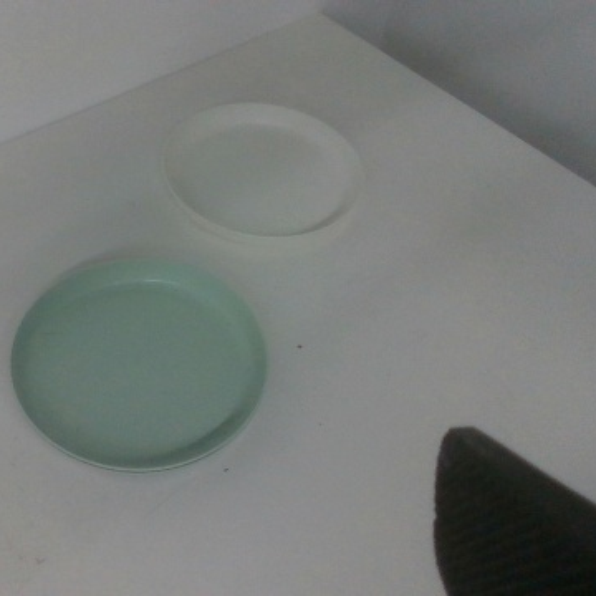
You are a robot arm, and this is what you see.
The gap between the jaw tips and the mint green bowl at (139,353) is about 45 cm.
